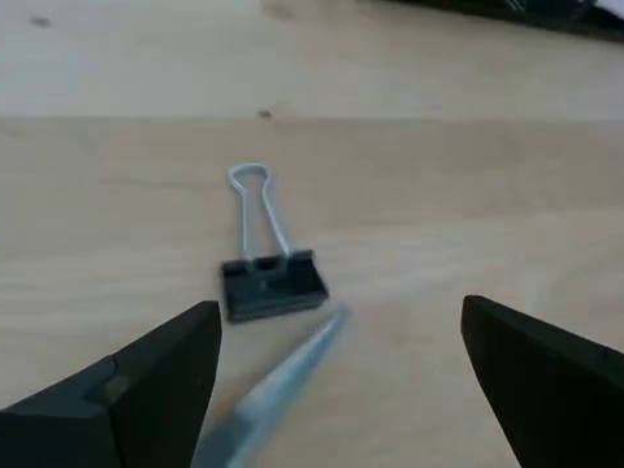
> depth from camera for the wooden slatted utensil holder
I can't spot any wooden slatted utensil holder.
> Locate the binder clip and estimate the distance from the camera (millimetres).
[268, 271], 149 millimetres
